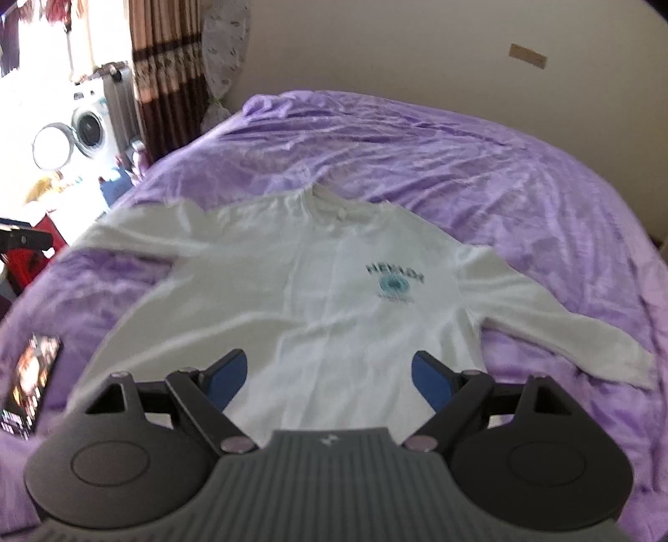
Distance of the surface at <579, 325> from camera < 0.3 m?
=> No
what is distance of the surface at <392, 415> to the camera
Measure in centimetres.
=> 27.3 cm
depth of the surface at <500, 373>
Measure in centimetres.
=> 35.3 cm
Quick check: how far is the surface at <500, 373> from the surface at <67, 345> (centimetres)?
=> 56.5 cm
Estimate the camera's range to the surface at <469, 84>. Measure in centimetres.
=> 151.9 cm
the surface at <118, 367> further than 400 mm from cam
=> No
